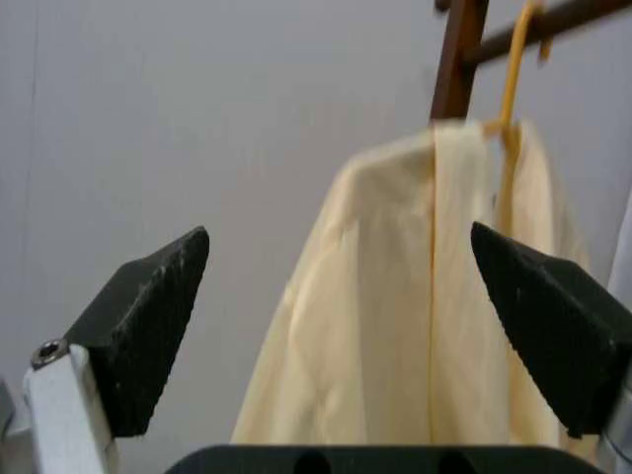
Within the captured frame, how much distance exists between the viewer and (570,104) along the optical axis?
599 mm

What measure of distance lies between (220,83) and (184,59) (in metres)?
0.070

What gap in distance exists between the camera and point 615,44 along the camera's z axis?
0.585 m

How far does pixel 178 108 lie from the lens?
22.37 inches

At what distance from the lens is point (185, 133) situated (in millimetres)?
570

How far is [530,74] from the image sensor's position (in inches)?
23.56

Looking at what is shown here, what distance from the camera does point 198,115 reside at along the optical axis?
1.872 ft

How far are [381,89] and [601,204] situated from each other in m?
0.455

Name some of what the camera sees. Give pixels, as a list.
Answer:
- shirt (415, 327)

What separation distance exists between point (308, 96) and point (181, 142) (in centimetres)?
23.6

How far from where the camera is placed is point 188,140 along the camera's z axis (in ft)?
1.864

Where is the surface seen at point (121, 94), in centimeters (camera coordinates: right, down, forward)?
(-33.9, -19.1, 56.3)

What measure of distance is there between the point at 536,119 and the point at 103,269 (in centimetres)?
83.3

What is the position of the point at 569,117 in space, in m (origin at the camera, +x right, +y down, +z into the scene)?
(0.480, -0.171, 0.601)

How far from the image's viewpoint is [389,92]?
60.3 cm
